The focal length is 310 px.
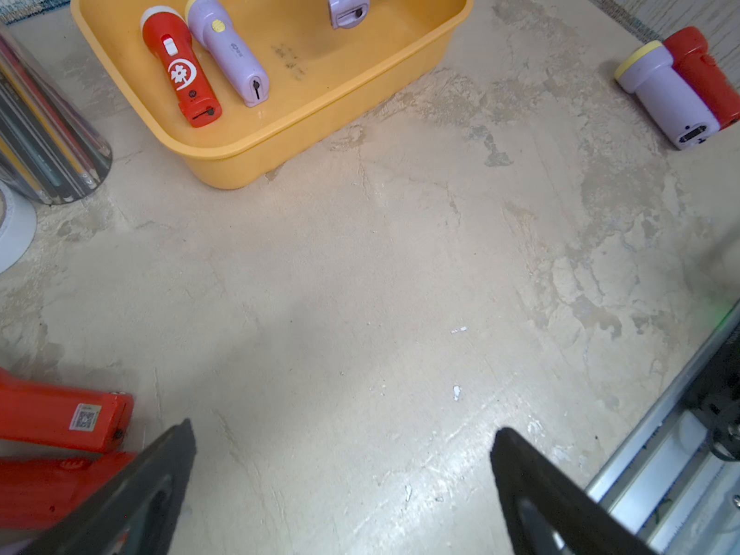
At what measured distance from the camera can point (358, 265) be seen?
0.29m

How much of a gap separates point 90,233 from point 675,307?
0.56 m

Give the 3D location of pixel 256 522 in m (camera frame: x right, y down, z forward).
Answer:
(-0.081, 0.164, 0.220)

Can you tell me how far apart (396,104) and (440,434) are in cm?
32.4

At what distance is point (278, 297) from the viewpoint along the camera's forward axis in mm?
272

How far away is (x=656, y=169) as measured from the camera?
1.234ft

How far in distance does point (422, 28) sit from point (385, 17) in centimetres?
5.2

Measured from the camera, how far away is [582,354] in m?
0.29

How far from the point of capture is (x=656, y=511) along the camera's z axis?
0.860ft

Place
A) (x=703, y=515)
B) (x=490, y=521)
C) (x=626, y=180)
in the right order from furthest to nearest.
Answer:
1. (x=626, y=180)
2. (x=703, y=515)
3. (x=490, y=521)

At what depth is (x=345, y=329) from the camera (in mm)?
271

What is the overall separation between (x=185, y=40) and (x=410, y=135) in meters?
0.25

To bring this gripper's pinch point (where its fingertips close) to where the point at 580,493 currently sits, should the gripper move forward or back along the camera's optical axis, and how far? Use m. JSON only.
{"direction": "back", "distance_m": 0.023}

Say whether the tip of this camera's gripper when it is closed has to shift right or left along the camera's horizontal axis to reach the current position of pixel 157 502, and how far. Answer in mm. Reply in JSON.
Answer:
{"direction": "left", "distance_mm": 47}

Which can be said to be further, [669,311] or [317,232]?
[669,311]

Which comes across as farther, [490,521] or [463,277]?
[463,277]

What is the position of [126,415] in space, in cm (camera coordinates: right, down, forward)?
(-18.2, 9.7, 22.1)

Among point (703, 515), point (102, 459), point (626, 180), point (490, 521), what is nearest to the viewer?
point (102, 459)

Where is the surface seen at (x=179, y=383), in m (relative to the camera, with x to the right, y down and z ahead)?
(-0.153, 0.079, 0.239)

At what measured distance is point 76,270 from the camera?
25.3 cm

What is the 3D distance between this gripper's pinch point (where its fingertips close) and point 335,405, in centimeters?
16.4

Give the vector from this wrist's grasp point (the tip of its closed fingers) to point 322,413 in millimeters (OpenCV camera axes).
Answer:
(-32, 53, 151)

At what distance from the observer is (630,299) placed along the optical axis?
31.9 cm

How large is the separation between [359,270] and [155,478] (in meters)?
0.23

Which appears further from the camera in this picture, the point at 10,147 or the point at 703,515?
the point at 703,515

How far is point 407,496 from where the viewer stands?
0.24m

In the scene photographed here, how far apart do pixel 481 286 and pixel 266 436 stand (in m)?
0.22
